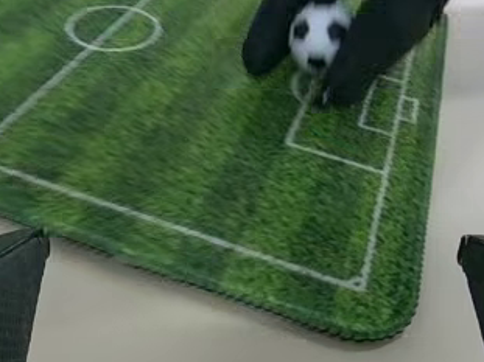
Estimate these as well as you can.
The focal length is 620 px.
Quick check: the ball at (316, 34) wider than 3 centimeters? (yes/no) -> no
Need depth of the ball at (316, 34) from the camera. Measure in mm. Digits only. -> 196
